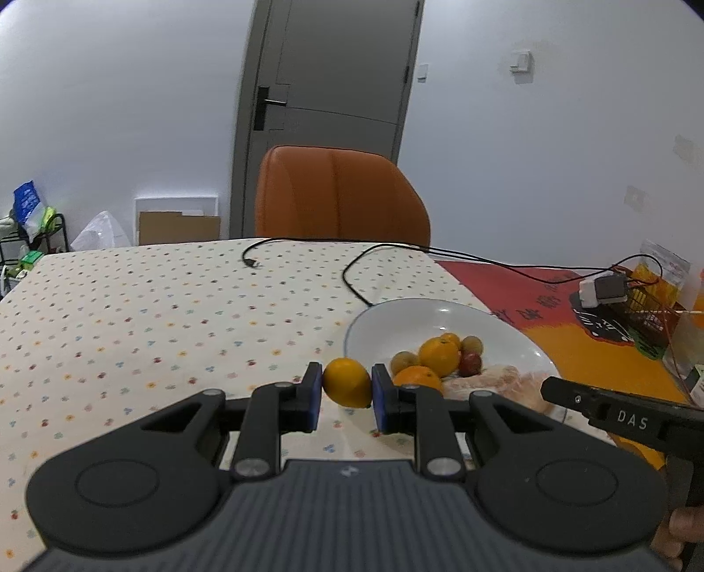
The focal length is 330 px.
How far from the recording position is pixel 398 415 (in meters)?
0.10

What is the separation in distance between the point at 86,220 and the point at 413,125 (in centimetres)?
186.7

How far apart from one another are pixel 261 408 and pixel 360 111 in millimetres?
1789

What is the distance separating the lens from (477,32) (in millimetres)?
979

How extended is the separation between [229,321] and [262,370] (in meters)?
0.08

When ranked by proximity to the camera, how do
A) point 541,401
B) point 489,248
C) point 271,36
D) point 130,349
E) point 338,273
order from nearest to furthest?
point 541,401 → point 130,349 → point 338,273 → point 489,248 → point 271,36

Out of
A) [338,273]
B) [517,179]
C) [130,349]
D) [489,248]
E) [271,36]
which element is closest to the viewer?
[130,349]

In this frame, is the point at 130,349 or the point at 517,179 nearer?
the point at 130,349

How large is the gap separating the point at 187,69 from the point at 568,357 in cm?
180.4

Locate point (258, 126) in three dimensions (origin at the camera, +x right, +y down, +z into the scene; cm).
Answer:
(-45.0, -83.9, 144.5)

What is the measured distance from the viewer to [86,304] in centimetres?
29.9

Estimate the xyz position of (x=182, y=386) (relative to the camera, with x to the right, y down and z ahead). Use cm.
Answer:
(-13.7, 7.6, 23.8)

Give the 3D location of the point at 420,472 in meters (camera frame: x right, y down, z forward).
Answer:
(0.015, 0.037, 0.059)

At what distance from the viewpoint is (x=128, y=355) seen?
251mm

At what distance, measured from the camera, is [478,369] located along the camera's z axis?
0.29m

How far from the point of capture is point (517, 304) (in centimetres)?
48.6

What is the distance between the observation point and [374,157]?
2.579 feet

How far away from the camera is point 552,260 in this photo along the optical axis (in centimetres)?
85.4

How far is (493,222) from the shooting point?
110.1cm

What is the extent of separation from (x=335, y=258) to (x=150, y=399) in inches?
14.14

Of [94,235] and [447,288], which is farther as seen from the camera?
[94,235]

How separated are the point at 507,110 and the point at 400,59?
2.843 ft

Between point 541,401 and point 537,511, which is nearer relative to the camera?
point 537,511
